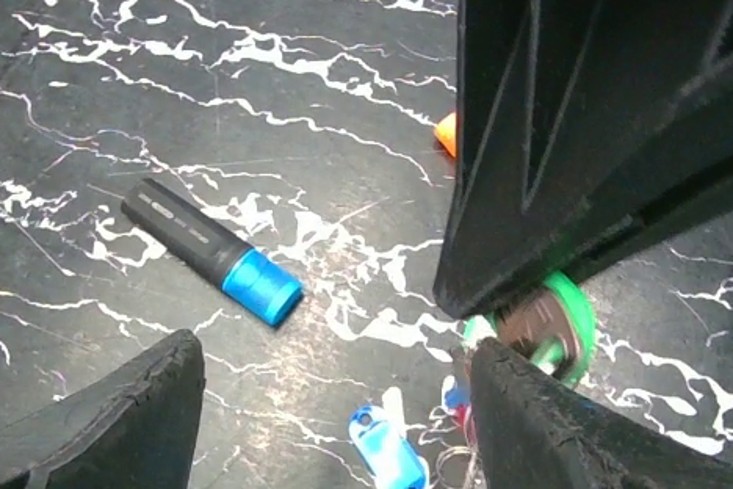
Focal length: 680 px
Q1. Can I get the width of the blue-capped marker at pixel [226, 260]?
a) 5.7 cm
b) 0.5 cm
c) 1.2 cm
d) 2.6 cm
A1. d)

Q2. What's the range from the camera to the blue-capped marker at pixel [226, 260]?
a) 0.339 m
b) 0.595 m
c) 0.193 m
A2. a)

